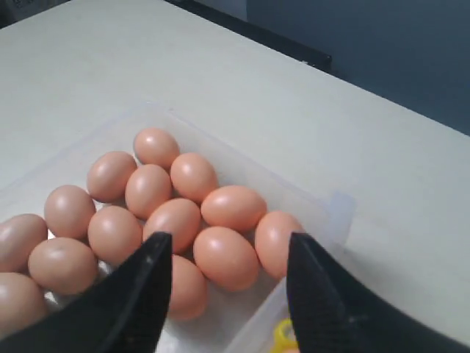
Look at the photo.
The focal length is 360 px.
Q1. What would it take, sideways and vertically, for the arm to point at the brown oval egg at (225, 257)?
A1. 0.4 cm to the left and 9.5 cm down

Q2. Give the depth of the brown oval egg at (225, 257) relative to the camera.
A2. 27.8 cm

